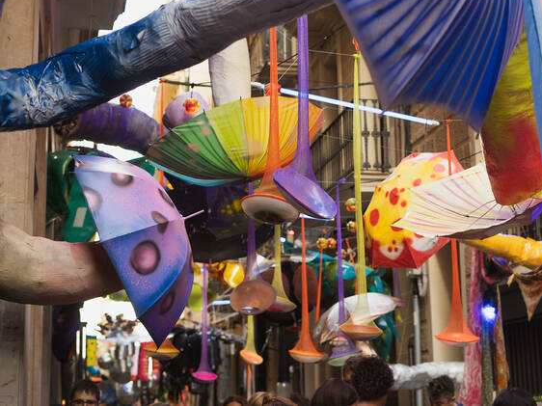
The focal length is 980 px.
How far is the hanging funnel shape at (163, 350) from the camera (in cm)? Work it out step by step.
Edges: (144, 353), (177, 348)
True span: about 34.6 cm
Span in pixels = sqrt((177 - 144)^2 + (353 - 348)^2) = 33 px
Depth = focal length * true span / span in pixels = 980 * 34.6 / 33 = 1027.5 cm
